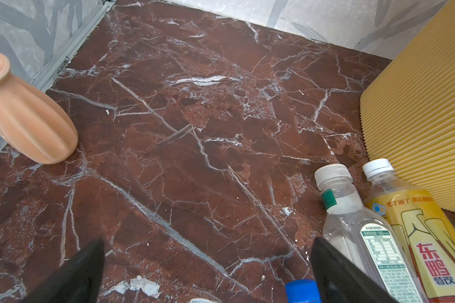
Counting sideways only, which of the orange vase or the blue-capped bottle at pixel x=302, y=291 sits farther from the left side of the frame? the blue-capped bottle
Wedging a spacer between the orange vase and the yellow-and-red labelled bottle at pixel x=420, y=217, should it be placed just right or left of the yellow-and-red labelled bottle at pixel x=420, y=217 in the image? left
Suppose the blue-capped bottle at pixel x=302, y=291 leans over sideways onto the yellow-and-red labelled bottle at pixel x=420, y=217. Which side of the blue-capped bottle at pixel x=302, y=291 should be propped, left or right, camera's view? right
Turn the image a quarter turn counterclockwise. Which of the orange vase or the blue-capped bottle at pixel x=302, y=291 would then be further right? the blue-capped bottle
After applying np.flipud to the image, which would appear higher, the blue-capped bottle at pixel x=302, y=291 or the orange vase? the blue-capped bottle
